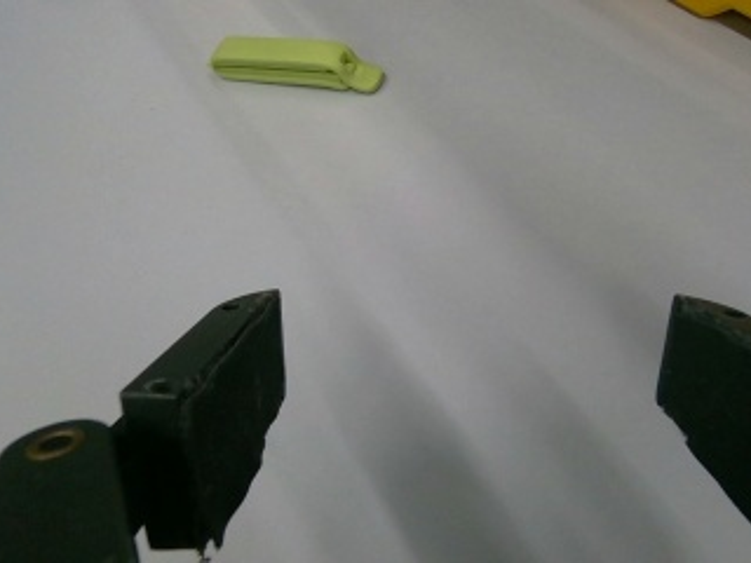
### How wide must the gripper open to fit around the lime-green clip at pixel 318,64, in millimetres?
15 mm.

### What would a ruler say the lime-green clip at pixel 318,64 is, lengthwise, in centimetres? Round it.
6 cm.

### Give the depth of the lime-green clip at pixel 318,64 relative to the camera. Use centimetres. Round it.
18 cm.

